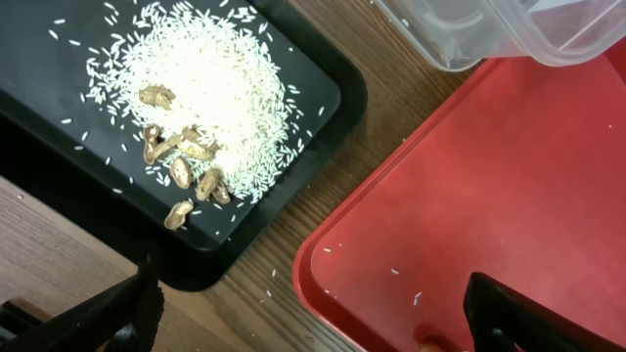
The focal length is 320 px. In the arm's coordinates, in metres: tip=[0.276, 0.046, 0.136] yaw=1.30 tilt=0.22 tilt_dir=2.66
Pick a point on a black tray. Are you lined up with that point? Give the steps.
Black tray: pixel (39, 88)
Spot straight below the gripper: (303, 182)
Offset right in the picture ≈ -0.178 m
Offset up in the picture ≈ 0.063 m
Picture right, in the arm's axes = (cos(yaw), sin(yaw)) = (cos(1.30), sin(1.30)) = (0.267, 0.964)
Picture up, in the arm's axes = (-sin(yaw), cos(yaw)) = (-0.964, 0.267)
Move = offset right · picture right + offset up · picture up = -0.178 · (0.267, 0.964) + 0.063 · (-0.964, 0.267) = (-0.108, -0.155) m
Goal = tip + move = (0.276, 0.046) + (-0.108, -0.155) = (0.168, -0.109) m
Distance to move = √((-0.108)² + (-0.155)²) = 0.189 m
Lined up (within 0.02 m)? 0.189 ≥ 0.02, so no
